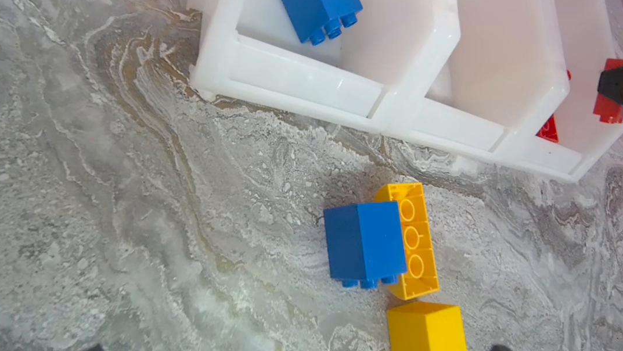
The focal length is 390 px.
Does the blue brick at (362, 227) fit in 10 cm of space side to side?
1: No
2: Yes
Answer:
2
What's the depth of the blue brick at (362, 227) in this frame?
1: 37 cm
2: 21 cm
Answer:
2
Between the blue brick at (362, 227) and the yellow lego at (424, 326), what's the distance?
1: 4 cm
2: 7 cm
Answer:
2
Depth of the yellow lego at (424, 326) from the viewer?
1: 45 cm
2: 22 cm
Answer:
2
